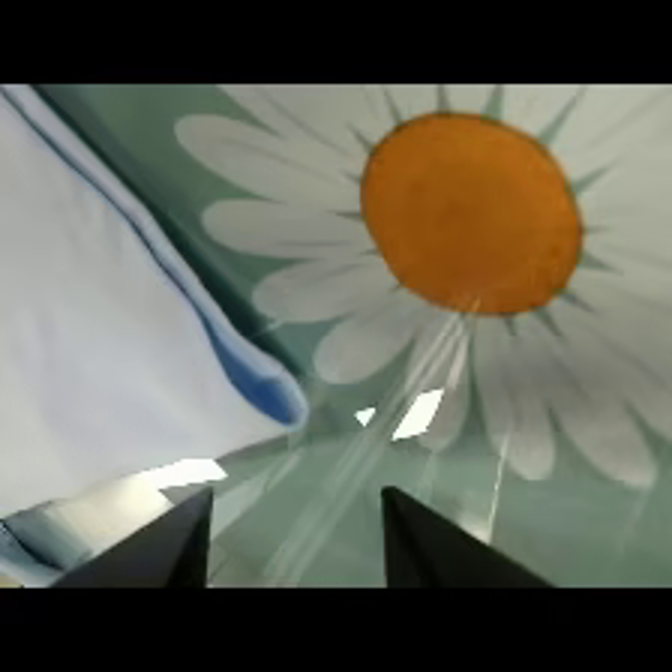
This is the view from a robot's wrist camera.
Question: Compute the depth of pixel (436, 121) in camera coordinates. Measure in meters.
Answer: about 0.122 meters

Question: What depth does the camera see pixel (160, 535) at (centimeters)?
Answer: about 15.5 centimeters

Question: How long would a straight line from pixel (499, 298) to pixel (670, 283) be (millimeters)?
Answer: about 32 millimeters

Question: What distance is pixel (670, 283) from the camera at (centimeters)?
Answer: about 12.0 centimeters

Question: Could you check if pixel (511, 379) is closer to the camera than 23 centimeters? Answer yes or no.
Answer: yes

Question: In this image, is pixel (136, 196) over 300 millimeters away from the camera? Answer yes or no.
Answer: no

